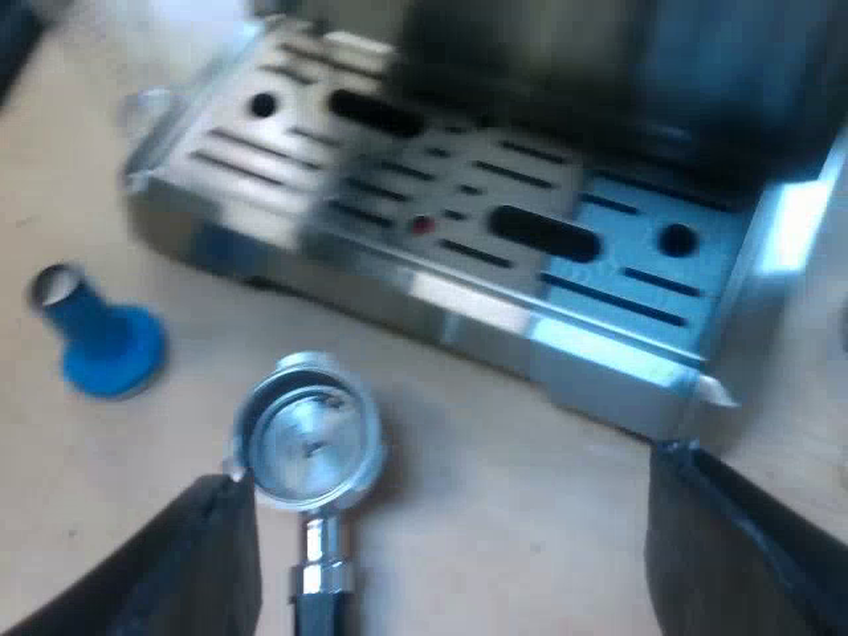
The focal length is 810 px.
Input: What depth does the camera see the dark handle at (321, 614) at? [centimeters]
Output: 32.1 centimeters.
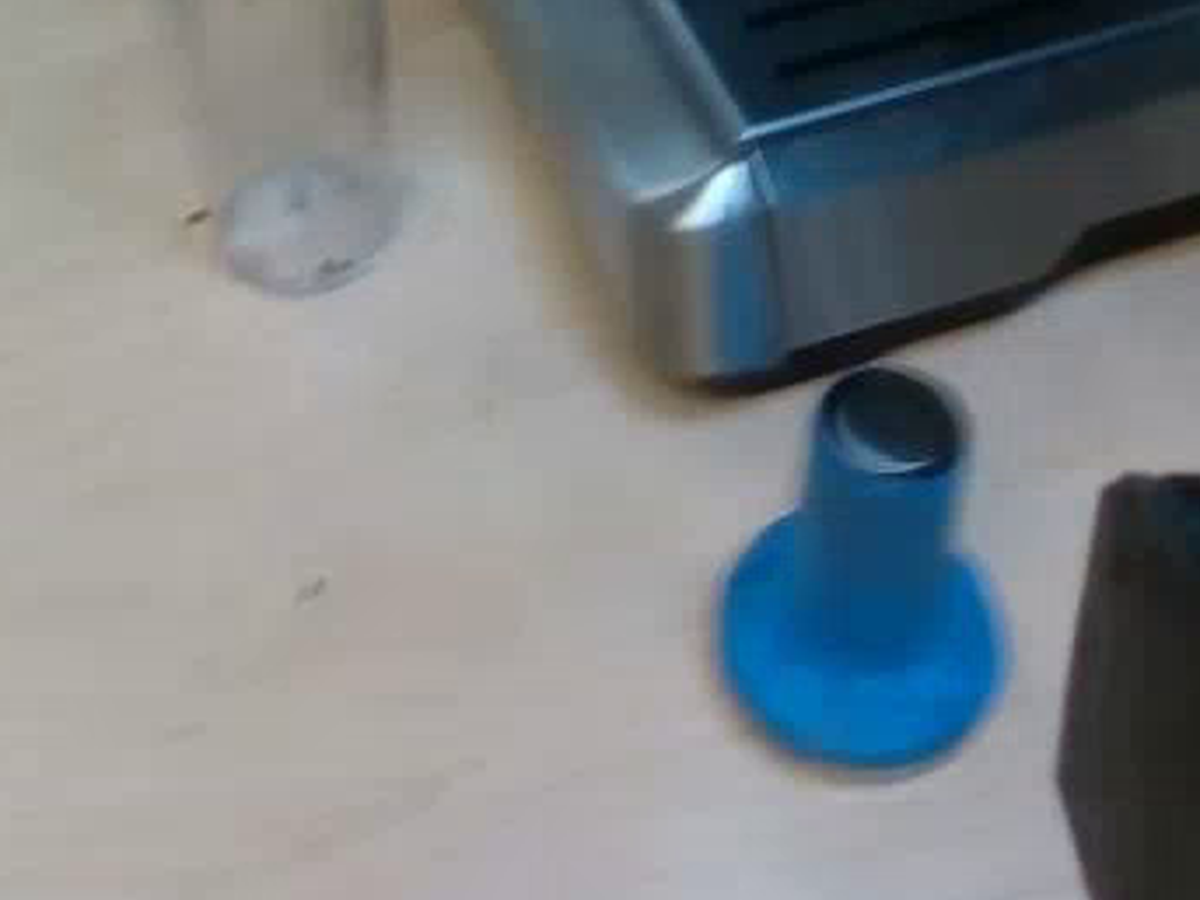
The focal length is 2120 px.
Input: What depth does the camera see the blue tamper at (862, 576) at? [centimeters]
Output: 35.1 centimeters.
